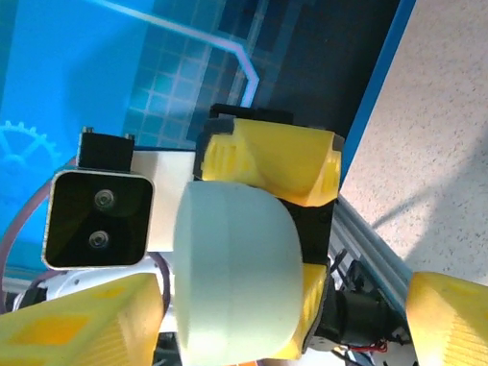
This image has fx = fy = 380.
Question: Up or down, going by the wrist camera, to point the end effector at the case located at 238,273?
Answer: up

